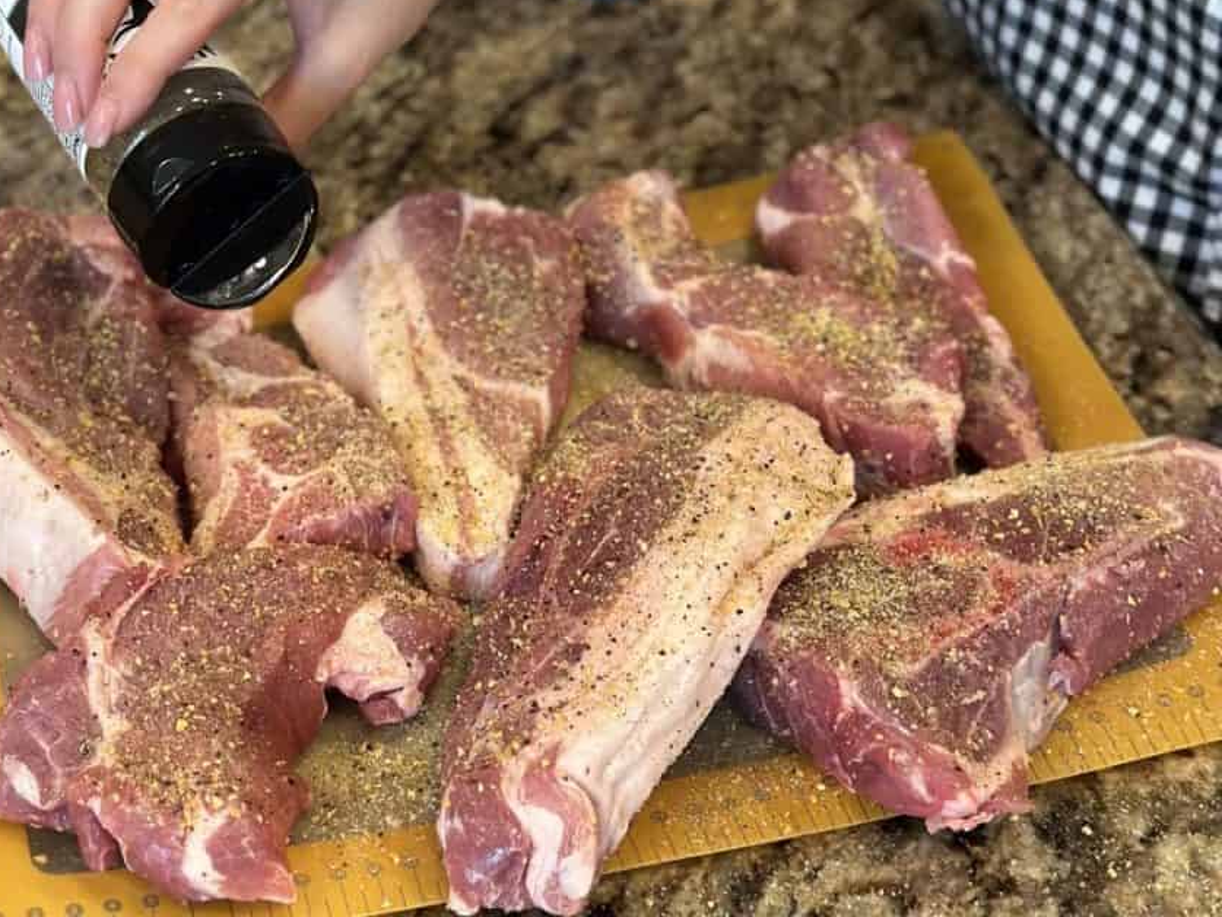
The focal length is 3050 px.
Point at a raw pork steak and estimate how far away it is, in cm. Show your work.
Location: (210, 711)
Edges: (13, 818), (416, 590)
Size in pixels = sqrt((416 - 13)^2 + (818 - 590)^2) = 463 px
Actual size ≈ 13.0 cm
Distance from the camera = focal length * actual size / size in pixels = 3050 * 13.0 / 463 = 85.6 cm
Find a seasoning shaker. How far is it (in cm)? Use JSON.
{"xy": [178, 156], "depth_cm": 82.9}
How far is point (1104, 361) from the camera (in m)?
0.984
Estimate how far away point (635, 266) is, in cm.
97.6
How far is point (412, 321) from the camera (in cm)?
96.2
